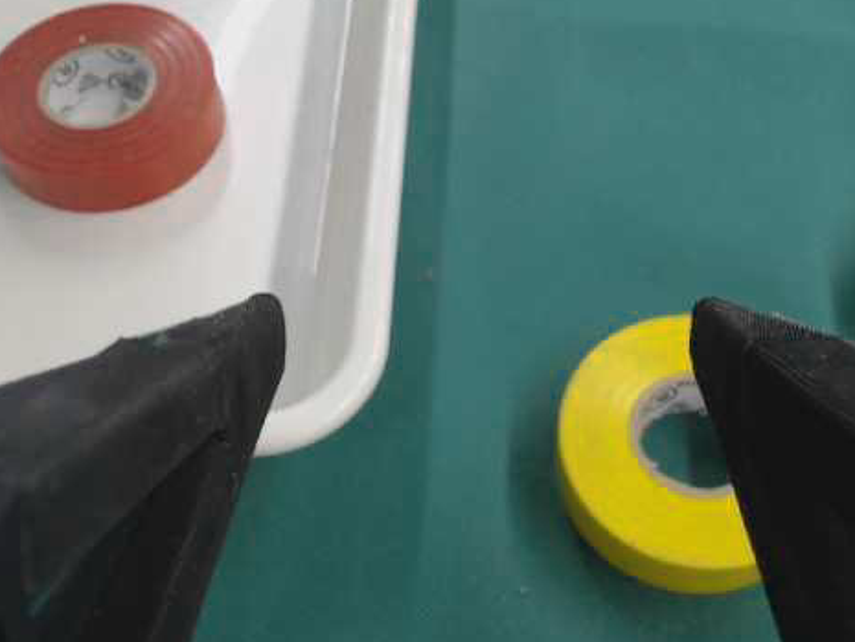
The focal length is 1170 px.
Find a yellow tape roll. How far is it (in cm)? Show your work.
Pixel: (672, 534)
Edges: (607, 339), (676, 589)
Span in pixels = √((676 - 607)² + (589 - 339)²) = 259 px
Real span ≈ 6.9 cm
Depth = focal length · real span / span in pixels = 1170 · 6.9 / 259 = 31.2 cm
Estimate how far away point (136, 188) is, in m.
0.364
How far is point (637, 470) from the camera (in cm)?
30.7
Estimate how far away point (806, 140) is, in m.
0.393
